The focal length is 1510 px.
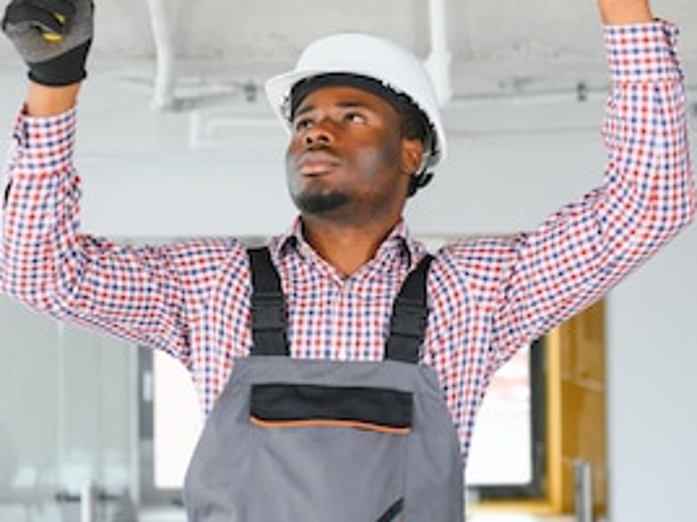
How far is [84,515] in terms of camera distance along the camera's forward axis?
610 centimetres

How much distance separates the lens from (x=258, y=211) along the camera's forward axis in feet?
20.2

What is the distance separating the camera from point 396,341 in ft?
5.46

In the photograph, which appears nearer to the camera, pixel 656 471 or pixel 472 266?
pixel 472 266

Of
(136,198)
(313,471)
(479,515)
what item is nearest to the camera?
(313,471)

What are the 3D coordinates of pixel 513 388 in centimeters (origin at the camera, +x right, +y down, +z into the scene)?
(80, 62, 746)

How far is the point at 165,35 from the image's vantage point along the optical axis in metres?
3.90

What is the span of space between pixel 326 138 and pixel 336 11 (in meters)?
2.55

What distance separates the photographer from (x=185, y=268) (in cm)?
175

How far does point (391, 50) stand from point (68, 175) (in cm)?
44

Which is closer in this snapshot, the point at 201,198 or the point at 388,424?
the point at 388,424

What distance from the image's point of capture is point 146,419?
6.33m

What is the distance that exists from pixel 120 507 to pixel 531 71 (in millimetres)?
2899

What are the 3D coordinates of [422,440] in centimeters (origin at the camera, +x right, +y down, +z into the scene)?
(8, 19, 160)

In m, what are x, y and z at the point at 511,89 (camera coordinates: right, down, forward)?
(0.63, -0.66, 5.84)

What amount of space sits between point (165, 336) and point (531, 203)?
4.54 metres

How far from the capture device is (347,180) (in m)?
1.74

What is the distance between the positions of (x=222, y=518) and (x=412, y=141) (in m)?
0.55

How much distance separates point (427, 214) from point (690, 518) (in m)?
1.64

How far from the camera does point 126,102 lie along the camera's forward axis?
6.09 m

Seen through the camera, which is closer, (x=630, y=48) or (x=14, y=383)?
(x=630, y=48)

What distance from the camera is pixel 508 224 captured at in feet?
20.4

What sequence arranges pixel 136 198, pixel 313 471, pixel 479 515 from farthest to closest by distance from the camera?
pixel 479 515, pixel 136 198, pixel 313 471
